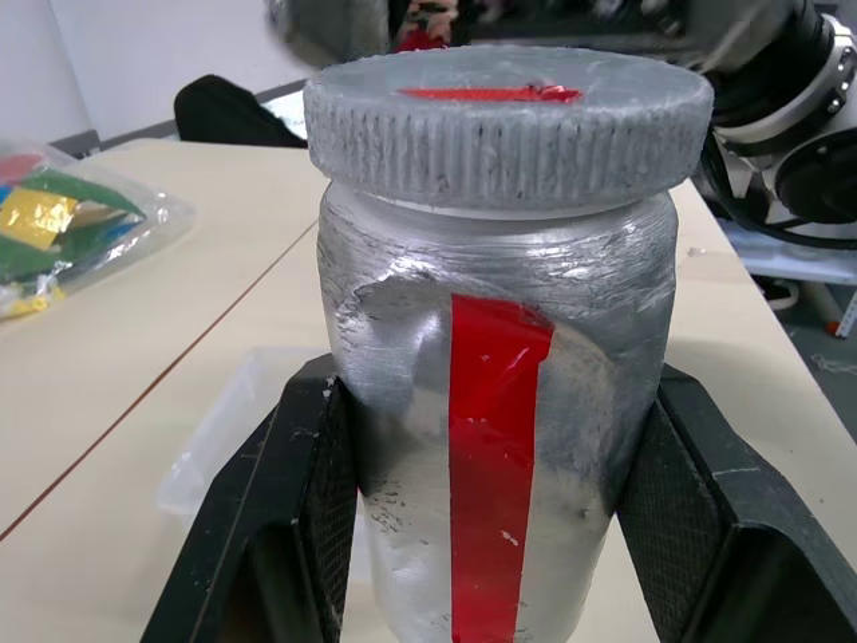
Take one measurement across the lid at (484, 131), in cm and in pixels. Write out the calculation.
Actual span ≈ 4.6 cm
Edge pixels: (307, 131), (705, 131)
Span in the image = 705 - 307 = 398 px
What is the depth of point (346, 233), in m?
0.066
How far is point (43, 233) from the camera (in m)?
0.375
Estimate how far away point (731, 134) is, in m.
0.254
